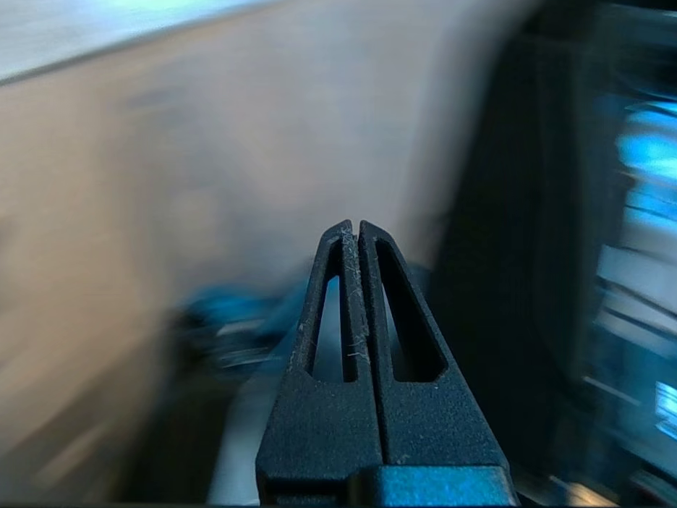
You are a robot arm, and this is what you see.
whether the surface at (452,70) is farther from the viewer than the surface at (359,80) Yes.
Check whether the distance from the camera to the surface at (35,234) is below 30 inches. Yes.
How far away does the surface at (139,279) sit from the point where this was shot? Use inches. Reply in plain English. The camera is 22.2 inches from the surface at (139,279).
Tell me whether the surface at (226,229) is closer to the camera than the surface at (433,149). Yes.
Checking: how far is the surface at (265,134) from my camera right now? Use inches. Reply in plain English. Somewhere near 28.5 inches.
